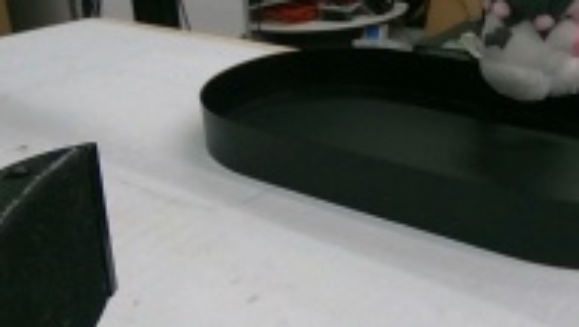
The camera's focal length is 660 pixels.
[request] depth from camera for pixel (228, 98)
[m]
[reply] Somewhere near 0.43m.
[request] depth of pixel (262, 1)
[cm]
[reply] Looks like 330cm.
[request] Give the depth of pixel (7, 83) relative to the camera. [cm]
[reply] It's roughly 55cm from the lens.
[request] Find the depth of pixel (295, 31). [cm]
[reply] Approximately 311cm.
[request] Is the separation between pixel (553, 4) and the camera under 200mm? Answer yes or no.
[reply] No
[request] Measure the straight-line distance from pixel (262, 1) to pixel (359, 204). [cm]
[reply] It comes to 311cm.
